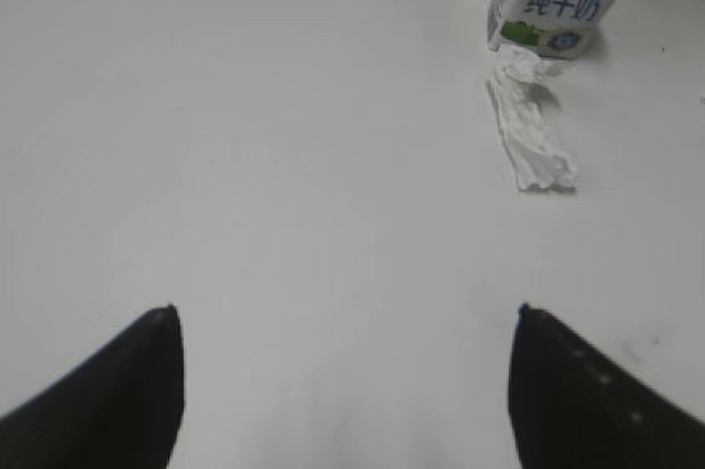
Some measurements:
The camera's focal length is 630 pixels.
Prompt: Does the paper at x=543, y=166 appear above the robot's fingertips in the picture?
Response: yes

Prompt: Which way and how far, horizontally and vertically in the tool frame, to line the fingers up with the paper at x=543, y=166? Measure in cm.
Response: right 12.5 cm, down 5.4 cm

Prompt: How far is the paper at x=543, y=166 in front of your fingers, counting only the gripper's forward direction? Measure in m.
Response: 0.264 m

